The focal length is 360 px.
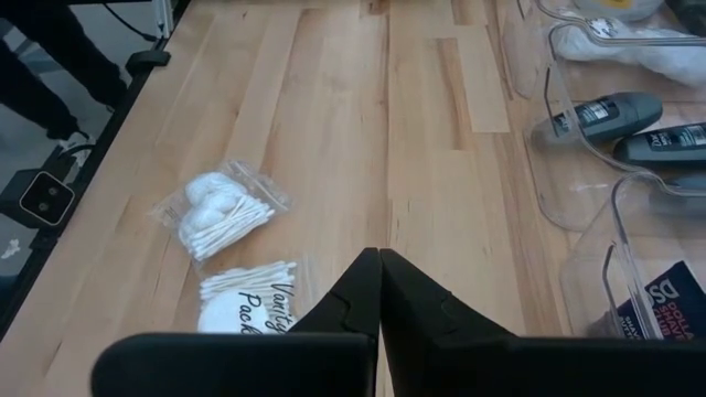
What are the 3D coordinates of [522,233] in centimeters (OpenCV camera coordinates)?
(15.8, 3.0, 32.7)

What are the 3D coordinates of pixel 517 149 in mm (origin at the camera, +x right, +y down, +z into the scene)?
(178, -55, 379)

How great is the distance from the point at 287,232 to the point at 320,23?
0.350 metres

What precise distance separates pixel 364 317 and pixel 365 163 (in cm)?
32.4

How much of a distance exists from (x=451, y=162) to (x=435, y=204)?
0.056m

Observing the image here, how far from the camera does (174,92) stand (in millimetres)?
471

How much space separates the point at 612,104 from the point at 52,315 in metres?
0.558

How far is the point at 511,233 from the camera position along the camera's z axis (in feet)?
1.076

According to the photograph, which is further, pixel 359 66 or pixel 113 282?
pixel 359 66

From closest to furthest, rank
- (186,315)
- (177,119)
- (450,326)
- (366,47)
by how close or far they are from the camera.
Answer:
(450,326) → (186,315) → (177,119) → (366,47)

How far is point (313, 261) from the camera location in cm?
32.6

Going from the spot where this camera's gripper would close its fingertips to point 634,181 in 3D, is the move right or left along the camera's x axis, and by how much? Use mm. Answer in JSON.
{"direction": "right", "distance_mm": 181}

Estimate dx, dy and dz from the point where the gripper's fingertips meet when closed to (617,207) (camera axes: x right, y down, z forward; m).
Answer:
(0.153, -0.014, 0.108)

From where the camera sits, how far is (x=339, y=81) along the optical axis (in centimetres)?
45.8

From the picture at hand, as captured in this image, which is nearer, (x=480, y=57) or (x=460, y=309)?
(x=460, y=309)

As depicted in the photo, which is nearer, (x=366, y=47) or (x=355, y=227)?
(x=355, y=227)

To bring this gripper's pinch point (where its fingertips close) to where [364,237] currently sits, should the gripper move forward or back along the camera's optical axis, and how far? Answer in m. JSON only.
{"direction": "forward", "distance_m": 0.227}

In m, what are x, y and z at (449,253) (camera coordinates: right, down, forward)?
(0.089, 0.047, 0.321)

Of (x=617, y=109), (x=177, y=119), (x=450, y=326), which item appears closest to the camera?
(x=450, y=326)

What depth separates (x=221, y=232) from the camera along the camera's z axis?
0.326 meters

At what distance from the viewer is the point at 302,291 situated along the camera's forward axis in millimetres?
309

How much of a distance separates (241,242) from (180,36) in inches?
15.15

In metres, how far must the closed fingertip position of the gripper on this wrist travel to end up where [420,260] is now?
0.219

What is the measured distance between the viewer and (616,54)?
0.426 meters

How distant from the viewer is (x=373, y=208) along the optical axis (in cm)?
35.2

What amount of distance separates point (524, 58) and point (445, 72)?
10.4cm

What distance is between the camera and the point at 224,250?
0.338 m
